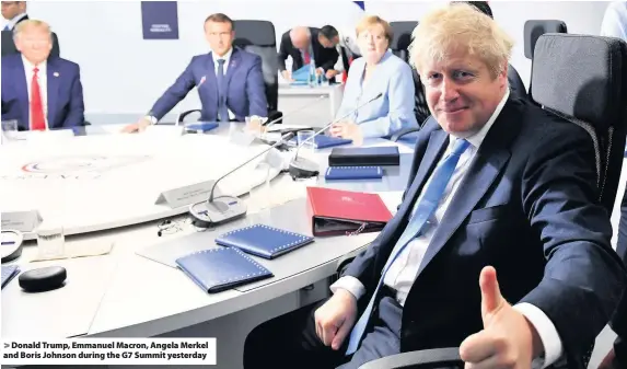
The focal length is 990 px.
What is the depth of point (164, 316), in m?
2.511
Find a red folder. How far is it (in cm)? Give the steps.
Position in the image: (346, 211)
Opposite edges: (309, 208), (391, 216)
Size in the image = √((391 - 309)² + (216 - 208)²) = 82 px
Actual size ≈ 25.9 cm
Depth = focal length · actual size / size in the image = 990 · 25.9 / 82 = 312.7 cm
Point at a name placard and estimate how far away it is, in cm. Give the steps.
Position in the image: (187, 194)
Opposite edges: (155, 203), (217, 187)
Size in the image = √((217 - 155)² + (203 - 187)²) = 64 px
Actual size ≈ 20.4 cm
Depth = focal length · actual size / size in the image = 990 · 20.4 / 64 = 315.6 cm
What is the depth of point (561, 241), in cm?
231.2
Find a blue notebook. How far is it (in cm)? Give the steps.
Position in the image: (264, 240)
Opposite edges: (216, 239), (312, 241)
Size in the image = √((312 - 216)² + (241 - 239)²) = 96 px
Actual size ≈ 28.4 cm
Depth = focal length · actual size / size in the image = 990 · 28.4 / 96 = 292.9 cm
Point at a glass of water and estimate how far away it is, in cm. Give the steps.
Position in the image: (50, 240)
Opposite edges: (48, 221), (53, 257)
Size in the image = √((53 - 48)² + (257 - 221)²) = 36 px
Actual size ≈ 10.5 cm
Depth = focal length · actual size / size in the image = 990 · 10.5 / 36 = 288.8 cm
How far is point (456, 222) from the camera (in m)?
2.529
